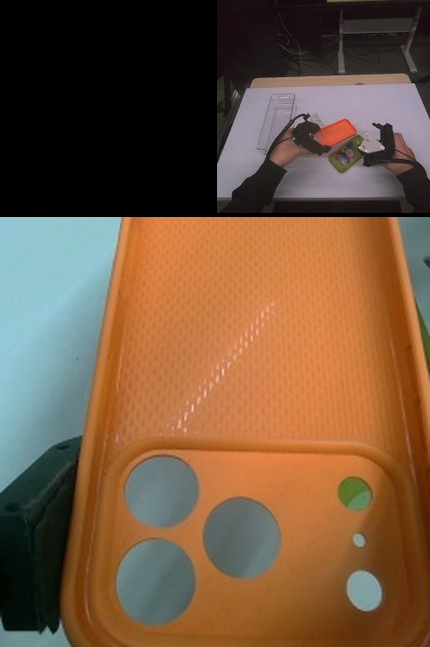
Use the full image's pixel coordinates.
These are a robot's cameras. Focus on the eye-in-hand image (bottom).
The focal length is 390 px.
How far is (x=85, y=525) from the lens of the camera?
0.08m

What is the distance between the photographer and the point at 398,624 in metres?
0.07

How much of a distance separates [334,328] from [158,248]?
0.183 feet

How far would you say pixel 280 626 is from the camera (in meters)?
0.07

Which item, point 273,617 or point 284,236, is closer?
point 273,617

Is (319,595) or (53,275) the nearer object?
(319,595)

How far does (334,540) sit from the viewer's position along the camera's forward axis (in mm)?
78

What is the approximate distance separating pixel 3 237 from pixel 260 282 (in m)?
0.17

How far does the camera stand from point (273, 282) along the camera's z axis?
0.10 metres

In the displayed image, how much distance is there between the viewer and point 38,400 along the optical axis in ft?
0.57

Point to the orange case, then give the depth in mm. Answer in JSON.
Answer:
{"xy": [258, 378], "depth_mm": 92}

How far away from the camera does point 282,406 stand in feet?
0.29

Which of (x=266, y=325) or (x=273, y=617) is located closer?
(x=273, y=617)

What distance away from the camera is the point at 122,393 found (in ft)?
0.30

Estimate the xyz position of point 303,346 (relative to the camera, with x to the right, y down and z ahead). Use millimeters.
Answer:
(22, -21, 95)

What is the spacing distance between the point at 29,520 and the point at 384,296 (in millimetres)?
95

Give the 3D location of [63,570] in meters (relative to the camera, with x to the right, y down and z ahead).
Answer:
(-0.029, 0.027, 0.074)

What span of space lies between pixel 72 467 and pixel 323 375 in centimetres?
6.0
